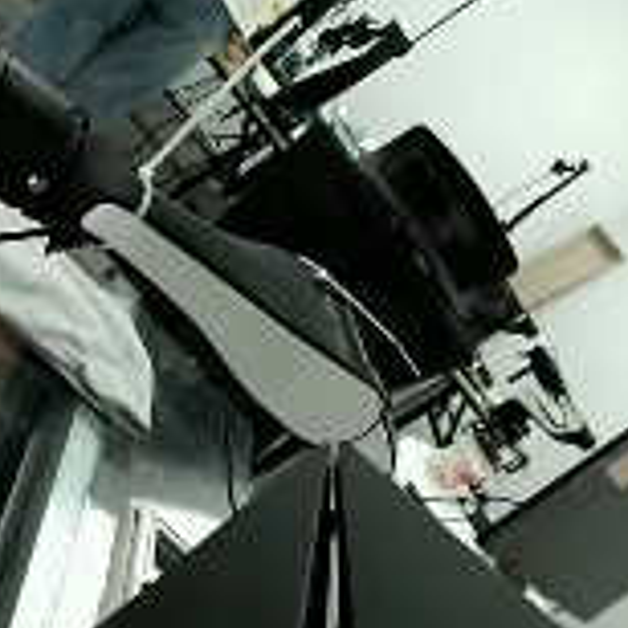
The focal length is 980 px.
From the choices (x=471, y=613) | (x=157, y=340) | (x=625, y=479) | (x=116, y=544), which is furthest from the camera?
(x=625, y=479)

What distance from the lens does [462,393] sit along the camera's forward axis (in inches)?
120.08

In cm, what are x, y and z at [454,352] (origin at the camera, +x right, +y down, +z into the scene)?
(24.2, 6.7, 168.3)

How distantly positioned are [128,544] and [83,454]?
3.70 inches

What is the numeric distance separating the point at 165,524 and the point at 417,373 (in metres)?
0.825

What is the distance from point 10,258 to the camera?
0.928 meters

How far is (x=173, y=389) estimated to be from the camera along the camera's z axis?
3.821ft

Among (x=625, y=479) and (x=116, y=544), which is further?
(x=625, y=479)

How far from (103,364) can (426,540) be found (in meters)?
0.876

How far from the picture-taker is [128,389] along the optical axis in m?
0.994

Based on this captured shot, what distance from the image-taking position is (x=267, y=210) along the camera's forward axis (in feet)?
5.177

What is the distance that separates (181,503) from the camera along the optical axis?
1.020 metres

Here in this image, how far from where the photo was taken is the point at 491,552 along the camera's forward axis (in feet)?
6.020

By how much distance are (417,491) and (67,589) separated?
4.055ft

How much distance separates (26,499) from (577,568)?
4.863ft

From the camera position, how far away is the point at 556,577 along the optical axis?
1993mm

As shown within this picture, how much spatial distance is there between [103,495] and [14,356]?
0.150 metres

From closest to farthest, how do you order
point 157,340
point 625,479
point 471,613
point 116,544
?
point 471,613
point 116,544
point 157,340
point 625,479

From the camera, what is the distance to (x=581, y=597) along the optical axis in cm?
209.2

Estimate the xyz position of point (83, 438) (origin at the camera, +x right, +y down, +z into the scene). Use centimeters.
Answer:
(-21.5, 11.6, 91.5)

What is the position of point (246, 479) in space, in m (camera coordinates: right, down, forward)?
(-0.083, 0.206, 1.215)

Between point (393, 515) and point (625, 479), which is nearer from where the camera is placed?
point (393, 515)
